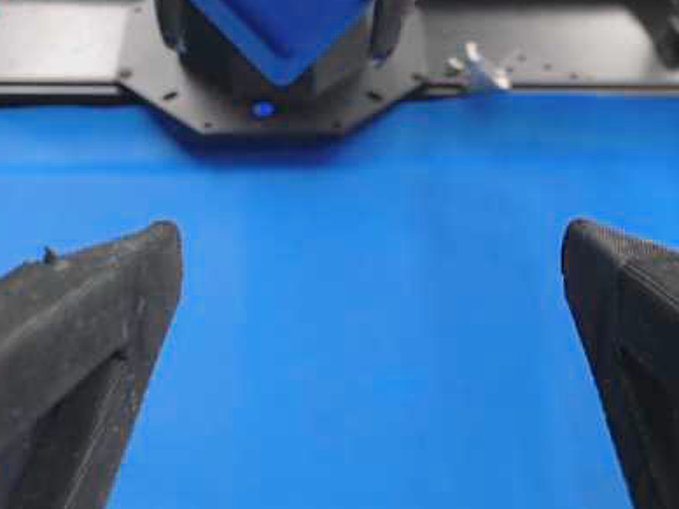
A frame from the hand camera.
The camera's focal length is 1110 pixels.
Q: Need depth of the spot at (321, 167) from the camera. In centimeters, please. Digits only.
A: 67.5
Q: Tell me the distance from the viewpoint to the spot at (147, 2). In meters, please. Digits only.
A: 0.760
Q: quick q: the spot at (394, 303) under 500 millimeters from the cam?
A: No.
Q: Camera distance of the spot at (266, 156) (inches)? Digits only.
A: 26.8
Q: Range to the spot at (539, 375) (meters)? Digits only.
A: 0.565
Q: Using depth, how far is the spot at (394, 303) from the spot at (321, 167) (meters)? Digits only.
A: 0.118
